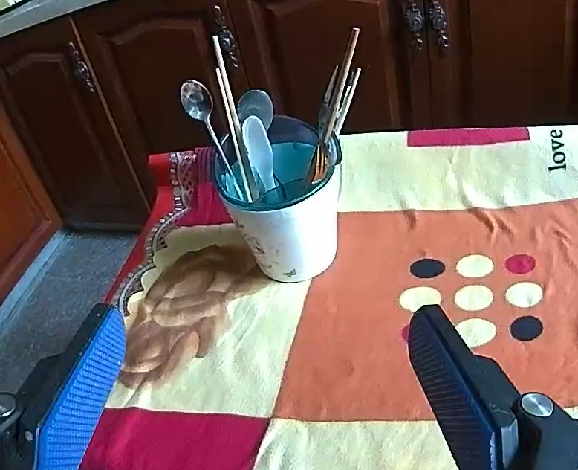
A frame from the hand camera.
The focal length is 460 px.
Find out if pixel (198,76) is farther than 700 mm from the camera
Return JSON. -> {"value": true}
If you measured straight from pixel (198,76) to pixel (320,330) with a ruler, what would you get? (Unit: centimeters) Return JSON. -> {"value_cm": 75.0}
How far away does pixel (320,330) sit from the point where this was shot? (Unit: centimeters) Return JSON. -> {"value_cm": 43.6}
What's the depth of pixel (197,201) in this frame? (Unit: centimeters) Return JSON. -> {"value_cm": 63.0}
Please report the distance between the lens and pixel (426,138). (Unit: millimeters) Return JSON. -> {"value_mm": 548}
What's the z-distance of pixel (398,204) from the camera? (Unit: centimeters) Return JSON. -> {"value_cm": 53.9}
